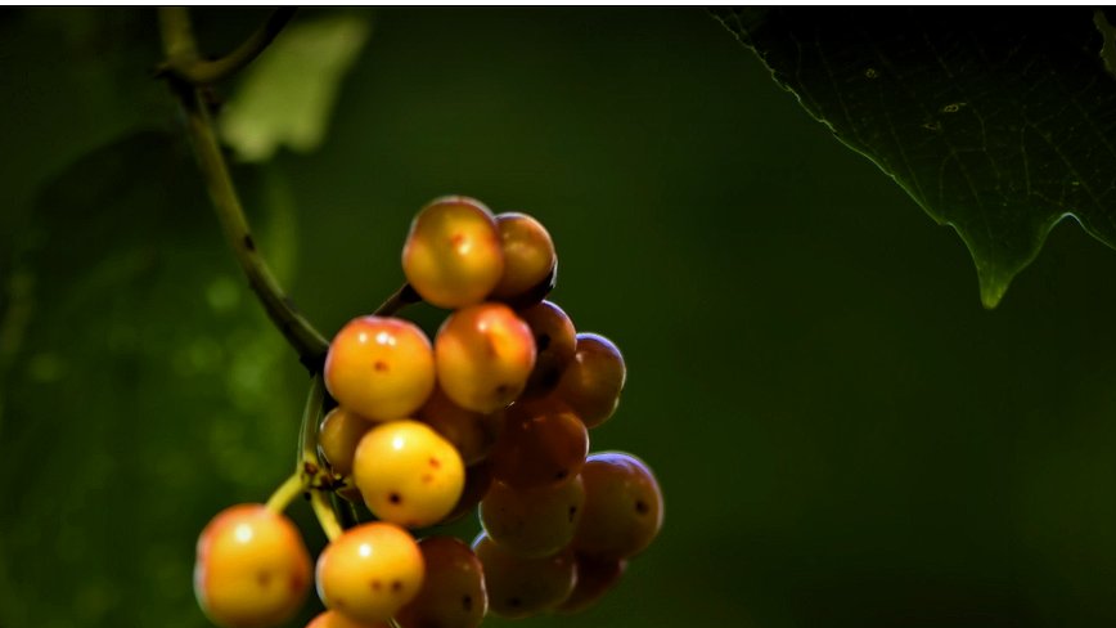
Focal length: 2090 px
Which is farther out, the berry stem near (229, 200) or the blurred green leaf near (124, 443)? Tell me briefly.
Probably the blurred green leaf.
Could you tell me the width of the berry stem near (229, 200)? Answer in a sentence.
I'd put it at 0.2 centimetres.
